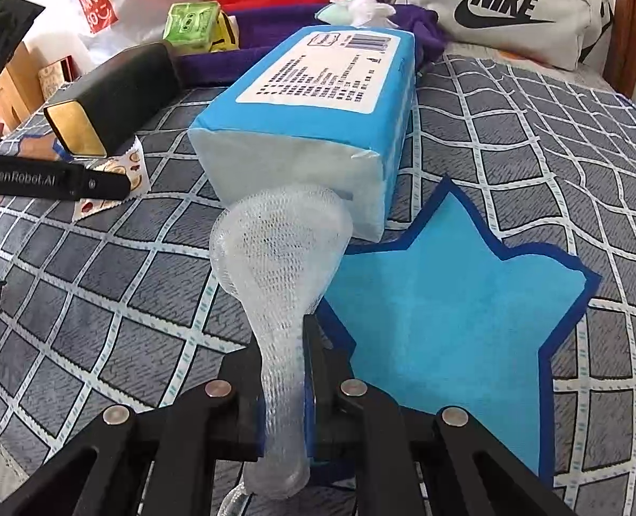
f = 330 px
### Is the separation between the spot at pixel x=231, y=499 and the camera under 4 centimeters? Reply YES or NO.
NO

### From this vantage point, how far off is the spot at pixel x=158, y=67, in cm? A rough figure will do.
around 24 centimeters

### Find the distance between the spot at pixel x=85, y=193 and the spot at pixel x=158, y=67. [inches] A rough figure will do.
around 7 inches

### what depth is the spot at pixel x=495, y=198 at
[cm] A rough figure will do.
around 16 centimeters

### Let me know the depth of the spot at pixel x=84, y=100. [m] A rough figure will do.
around 0.18 meters

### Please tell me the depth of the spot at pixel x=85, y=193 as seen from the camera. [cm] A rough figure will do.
around 15 centimeters

